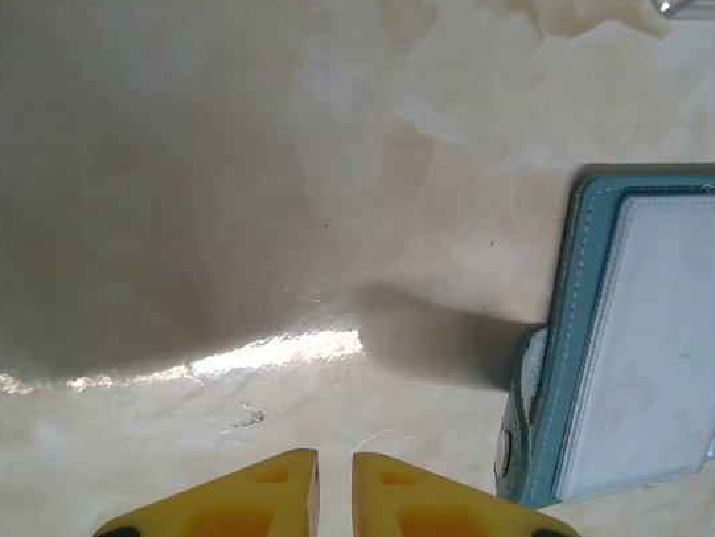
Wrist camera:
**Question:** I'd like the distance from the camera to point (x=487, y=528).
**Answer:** 6 cm from the camera.

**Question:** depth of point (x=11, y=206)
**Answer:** It's about 9 cm away.

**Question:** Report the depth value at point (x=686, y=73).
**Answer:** It's 14 cm away.

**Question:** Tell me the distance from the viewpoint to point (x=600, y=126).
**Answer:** 13 cm, roughly.

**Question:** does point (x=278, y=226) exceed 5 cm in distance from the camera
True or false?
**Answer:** true

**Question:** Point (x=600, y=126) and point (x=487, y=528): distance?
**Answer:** roughly 10 cm

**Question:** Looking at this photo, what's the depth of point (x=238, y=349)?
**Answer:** 12 cm or so.

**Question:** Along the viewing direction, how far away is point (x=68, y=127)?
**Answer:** Around 9 cm.

